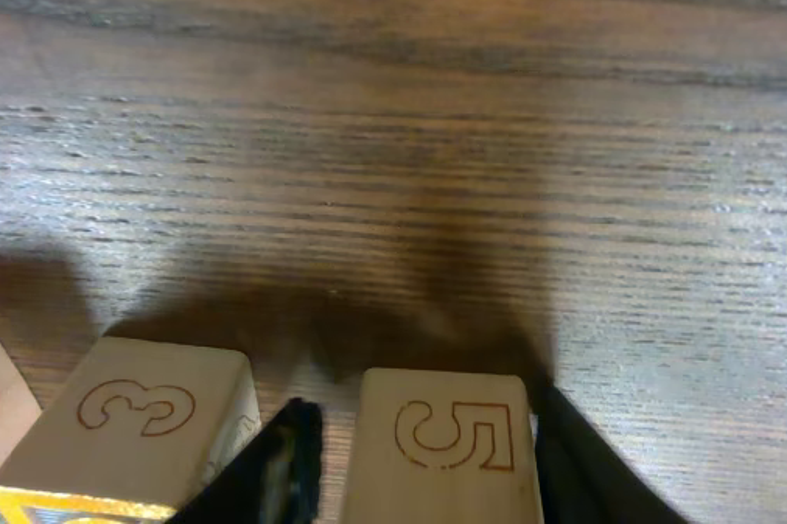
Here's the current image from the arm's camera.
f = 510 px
Question: lateral offset of the wooden block located at x=442, y=459 from the gripper fingers?
Answer: 0.6cm right

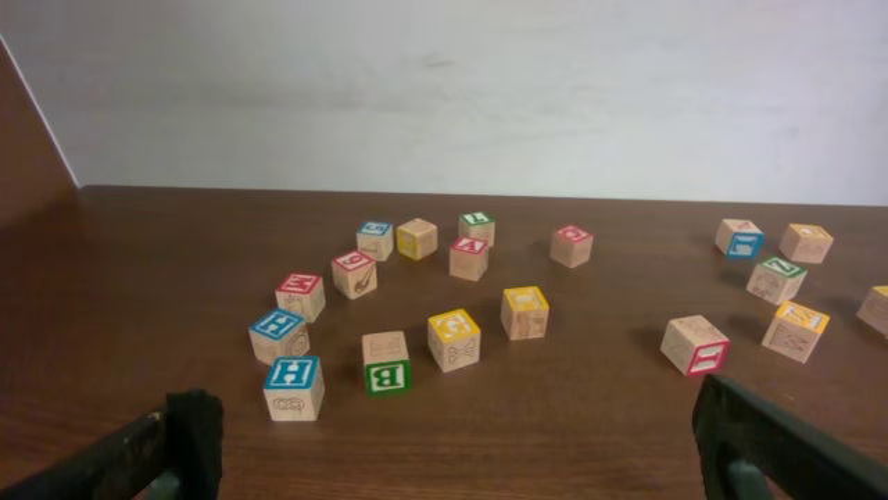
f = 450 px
Question: lateral offset of the wooden block located at x=797, y=327 from the gripper fingers?
A) 27.0cm right
B) 27.0cm left
Answer: A)

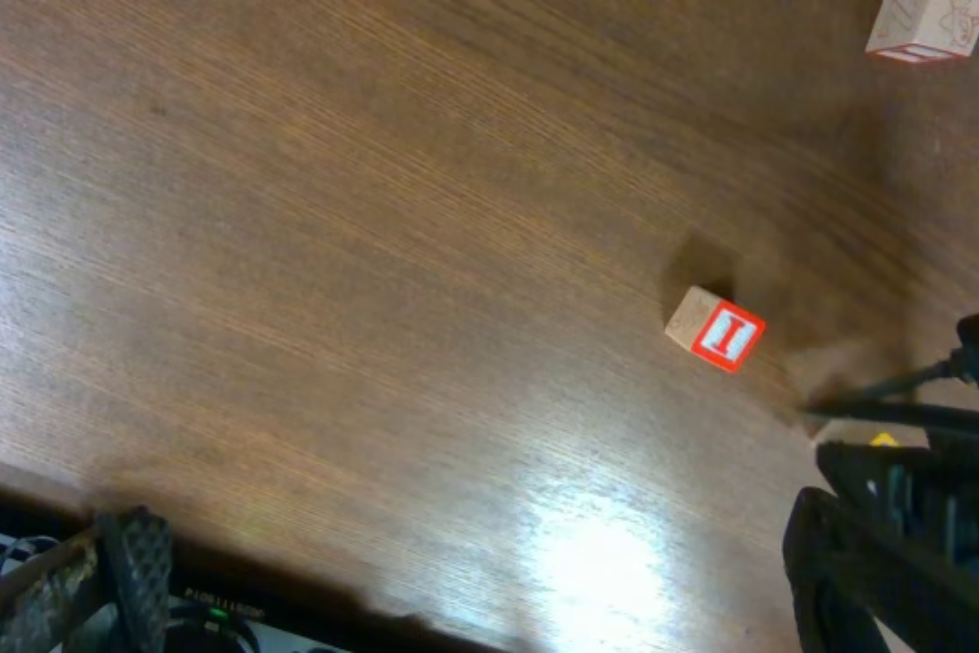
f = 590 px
Question: lateral offset of the block located at x=715, y=327 from the gripper fingers?
A) 12.8cm left
B) 12.8cm right
Answer: B)

